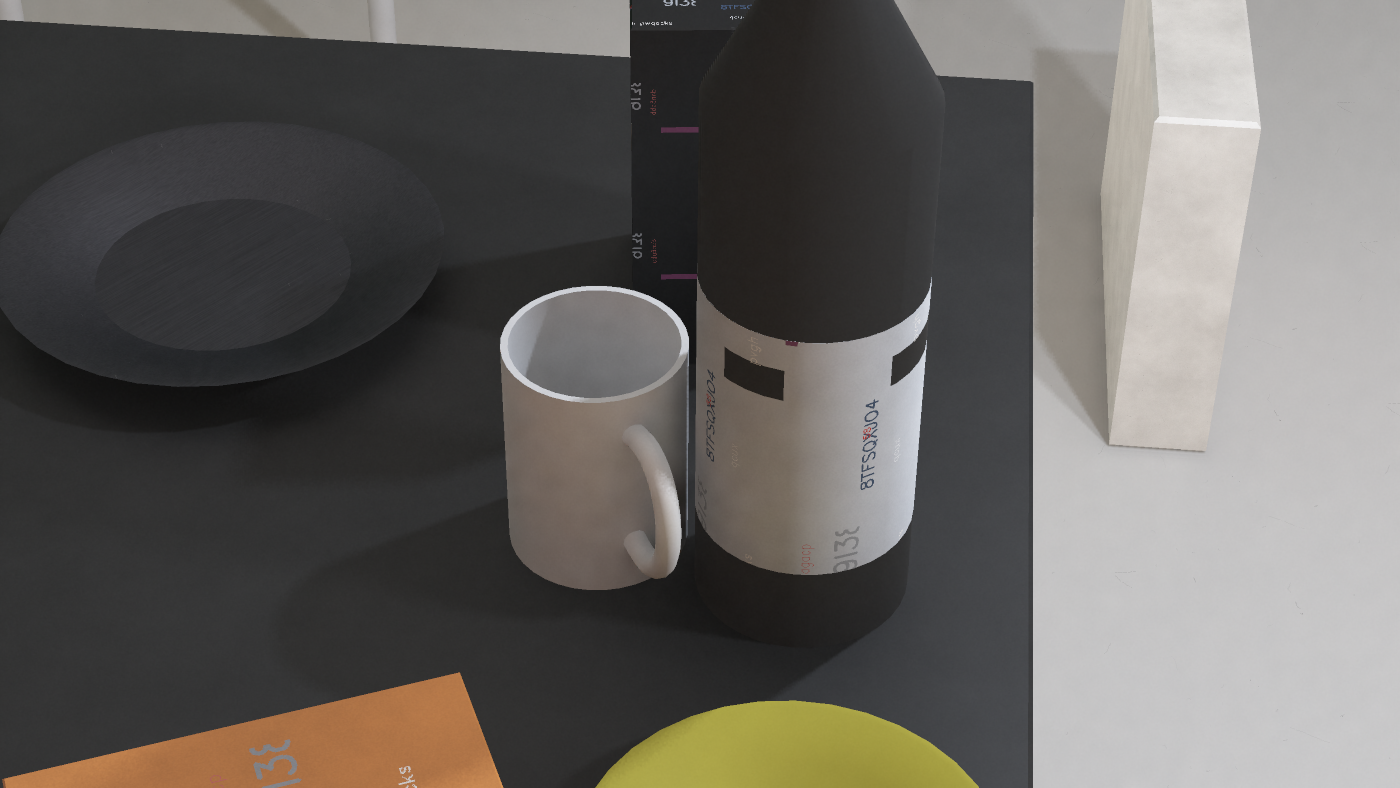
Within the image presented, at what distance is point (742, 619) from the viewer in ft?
3.45

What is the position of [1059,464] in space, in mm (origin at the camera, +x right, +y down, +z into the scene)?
(333, 65, 2438)

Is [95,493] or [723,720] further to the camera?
[95,493]

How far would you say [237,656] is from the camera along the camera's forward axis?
104.5 centimetres

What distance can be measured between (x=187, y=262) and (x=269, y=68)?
0.581 ft

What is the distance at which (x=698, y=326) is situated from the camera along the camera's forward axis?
0.99 m

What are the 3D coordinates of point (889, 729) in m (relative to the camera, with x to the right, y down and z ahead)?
(0.072, 0.127, 0.993)

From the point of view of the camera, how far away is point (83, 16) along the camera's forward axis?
3.04 m

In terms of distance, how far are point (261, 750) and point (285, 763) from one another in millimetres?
11

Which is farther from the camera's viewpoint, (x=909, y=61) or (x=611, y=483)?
(x=611, y=483)

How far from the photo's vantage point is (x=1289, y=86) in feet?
9.65

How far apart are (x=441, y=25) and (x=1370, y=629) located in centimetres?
131.5

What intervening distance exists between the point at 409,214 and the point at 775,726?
1.216ft

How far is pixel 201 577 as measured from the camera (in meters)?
1.08

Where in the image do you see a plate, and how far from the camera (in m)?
[218,254], 1.246 m

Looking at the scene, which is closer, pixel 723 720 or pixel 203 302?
pixel 723 720

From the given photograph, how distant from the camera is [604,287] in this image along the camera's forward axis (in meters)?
1.07

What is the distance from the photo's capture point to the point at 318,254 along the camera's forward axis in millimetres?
1246
